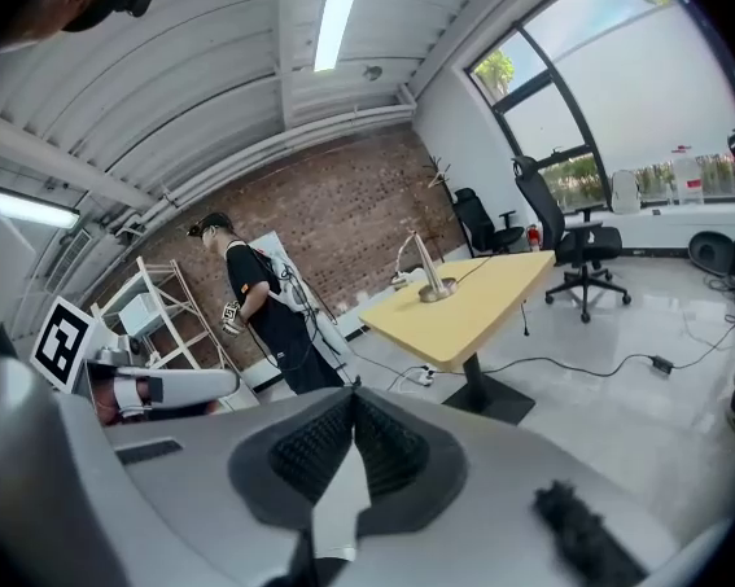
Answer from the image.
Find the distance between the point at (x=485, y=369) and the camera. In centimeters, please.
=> About 113.0 centimeters.
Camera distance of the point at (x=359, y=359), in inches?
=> About 78.4 inches.
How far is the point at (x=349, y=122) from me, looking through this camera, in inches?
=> About 78.3 inches.
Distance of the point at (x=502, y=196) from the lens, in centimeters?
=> About 212.5 centimeters.
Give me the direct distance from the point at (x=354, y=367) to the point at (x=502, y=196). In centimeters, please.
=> About 277.0 centimeters.
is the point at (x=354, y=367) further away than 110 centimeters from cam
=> Yes.
